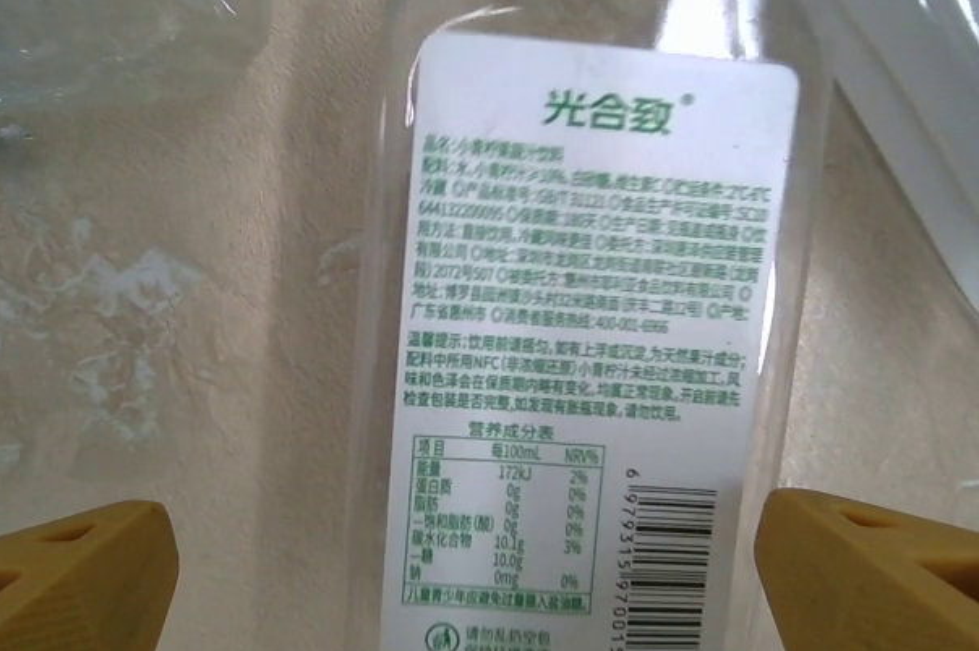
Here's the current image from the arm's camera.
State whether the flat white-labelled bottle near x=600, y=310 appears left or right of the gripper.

Looks like right.

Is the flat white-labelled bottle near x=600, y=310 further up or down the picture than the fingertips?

In the picture, the flat white-labelled bottle near x=600, y=310 appears further up.

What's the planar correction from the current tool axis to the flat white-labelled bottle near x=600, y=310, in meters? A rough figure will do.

It's 0.02 meters right and 0.03 meters up in the gripper's frame.

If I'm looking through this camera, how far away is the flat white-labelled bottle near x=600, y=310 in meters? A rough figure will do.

It's roughly 0.09 meters from the lens.

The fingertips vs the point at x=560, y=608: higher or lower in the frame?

In the frame, the fingertips appear higher than the point at x=560, y=608.

